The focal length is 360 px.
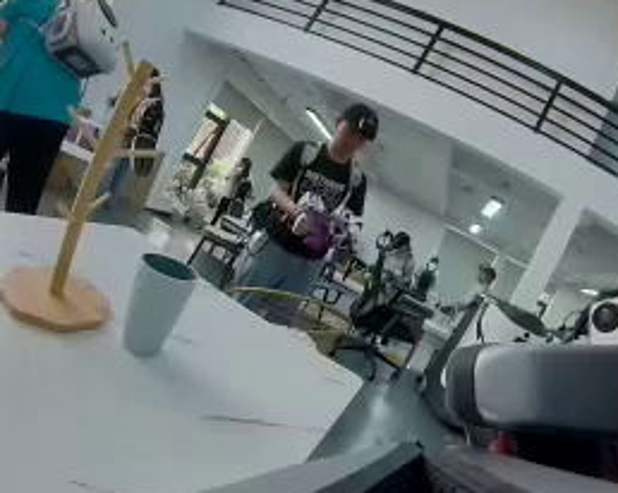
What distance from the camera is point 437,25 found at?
3644 mm

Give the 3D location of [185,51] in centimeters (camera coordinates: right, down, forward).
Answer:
(-177.4, -261.6, 479.6)

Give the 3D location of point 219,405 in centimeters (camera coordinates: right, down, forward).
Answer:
(-12.1, 19.8, 45.0)

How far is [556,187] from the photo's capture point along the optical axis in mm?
3062

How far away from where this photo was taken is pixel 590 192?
2921 millimetres

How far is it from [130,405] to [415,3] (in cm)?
472.1

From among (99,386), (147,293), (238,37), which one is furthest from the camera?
(238,37)

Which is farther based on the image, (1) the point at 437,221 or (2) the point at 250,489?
(1) the point at 437,221

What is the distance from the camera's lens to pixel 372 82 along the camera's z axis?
3.854 meters

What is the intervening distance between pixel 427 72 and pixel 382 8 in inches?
42.01

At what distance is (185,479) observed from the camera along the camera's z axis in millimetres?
315

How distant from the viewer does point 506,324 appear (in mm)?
2270

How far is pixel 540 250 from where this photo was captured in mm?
3087

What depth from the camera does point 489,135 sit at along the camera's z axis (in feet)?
11.022

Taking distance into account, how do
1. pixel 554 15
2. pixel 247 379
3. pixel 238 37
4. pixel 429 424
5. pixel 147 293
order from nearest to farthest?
pixel 147 293, pixel 247 379, pixel 429 424, pixel 554 15, pixel 238 37

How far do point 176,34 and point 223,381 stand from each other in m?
5.276

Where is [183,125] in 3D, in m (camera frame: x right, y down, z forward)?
(-1.892, -1.759, 5.404)

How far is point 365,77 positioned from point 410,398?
3363mm

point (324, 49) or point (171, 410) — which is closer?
point (171, 410)

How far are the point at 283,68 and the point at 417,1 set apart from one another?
178.0cm

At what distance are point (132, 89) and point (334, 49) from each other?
4.194 metres

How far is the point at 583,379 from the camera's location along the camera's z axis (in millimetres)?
79

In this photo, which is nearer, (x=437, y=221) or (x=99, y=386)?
(x=99, y=386)
